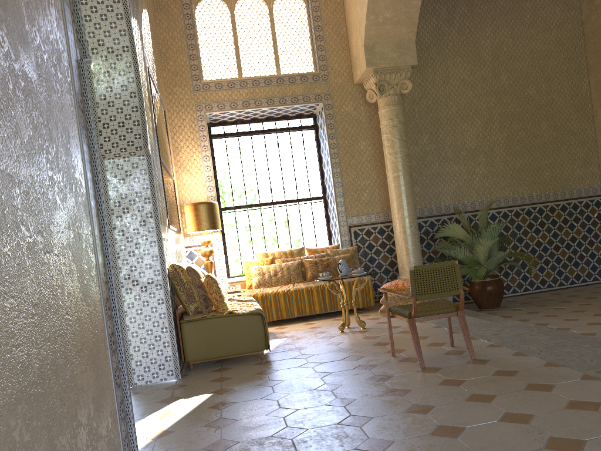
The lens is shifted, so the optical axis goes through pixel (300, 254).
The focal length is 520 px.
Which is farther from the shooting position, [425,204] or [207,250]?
[425,204]

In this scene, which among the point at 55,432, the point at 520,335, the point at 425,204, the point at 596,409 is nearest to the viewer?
the point at 55,432

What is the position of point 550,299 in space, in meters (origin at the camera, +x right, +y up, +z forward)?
(5.86, -1.05, 12.19)

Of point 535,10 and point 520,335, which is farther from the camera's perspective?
point 535,10

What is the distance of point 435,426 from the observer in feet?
14.0

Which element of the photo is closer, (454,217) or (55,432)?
(55,432)

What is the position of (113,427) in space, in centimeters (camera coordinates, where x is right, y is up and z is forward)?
(-118, -109, 329)

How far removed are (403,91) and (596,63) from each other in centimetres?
551

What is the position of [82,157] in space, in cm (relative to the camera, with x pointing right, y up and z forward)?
(-142, 63, 339)

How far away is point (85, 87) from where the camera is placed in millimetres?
3665

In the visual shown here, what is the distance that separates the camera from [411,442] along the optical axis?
4006 millimetres

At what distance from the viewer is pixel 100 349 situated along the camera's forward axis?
3.22 m

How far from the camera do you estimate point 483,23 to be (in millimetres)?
13179

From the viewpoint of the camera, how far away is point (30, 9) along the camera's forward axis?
2.70 m

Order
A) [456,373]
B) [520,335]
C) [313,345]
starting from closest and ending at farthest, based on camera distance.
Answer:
[456,373] < [520,335] < [313,345]

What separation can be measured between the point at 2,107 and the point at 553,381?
16.5 feet

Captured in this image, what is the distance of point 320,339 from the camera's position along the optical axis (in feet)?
29.0

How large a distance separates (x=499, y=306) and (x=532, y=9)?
782 centimetres

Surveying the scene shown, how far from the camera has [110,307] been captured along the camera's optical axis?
3595 mm

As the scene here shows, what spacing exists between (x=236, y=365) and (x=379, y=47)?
7.89 metres

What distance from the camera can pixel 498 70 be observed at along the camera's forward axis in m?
13.2

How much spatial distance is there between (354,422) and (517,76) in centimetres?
1176

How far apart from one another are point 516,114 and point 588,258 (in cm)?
421
